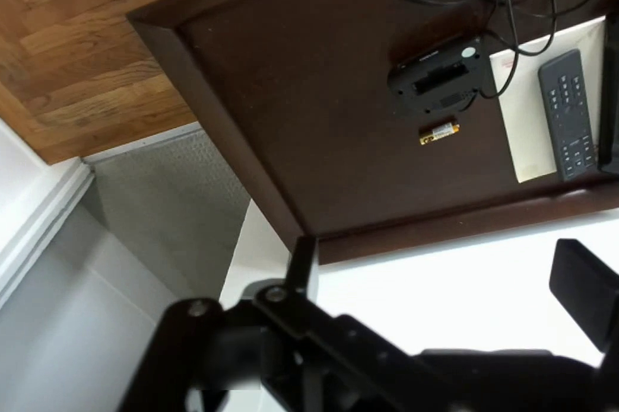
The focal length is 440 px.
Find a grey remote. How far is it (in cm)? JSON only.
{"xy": [559, 73], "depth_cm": 44.5}
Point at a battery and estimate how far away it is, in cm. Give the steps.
Position in the image: (444, 131)
Endpoints: (419, 139), (458, 125)
Size in the image = sqrt((458 - 419)**2 + (139 - 125)**2) = 41 px
Actual size ~ 5.0 cm
Depth = focal length * actual size / size in the image = 440 * 5.0 / 41 = 53.7 cm
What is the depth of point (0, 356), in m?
1.224
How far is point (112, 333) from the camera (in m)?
1.619
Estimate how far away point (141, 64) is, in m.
1.242
